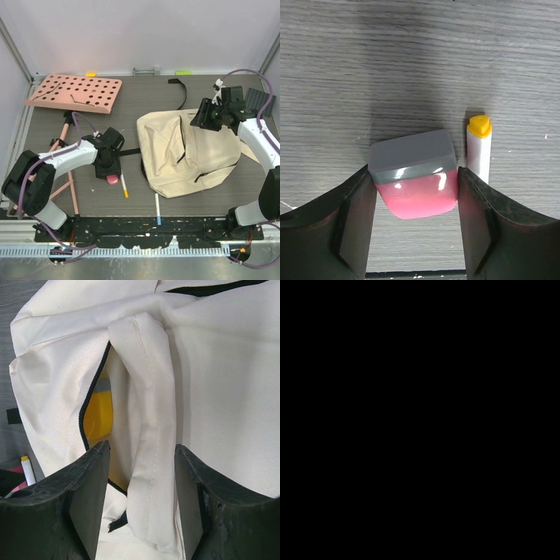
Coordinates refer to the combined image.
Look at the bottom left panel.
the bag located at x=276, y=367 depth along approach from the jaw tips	1.6 inches.
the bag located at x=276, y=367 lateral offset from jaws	Right: 3.2 inches.
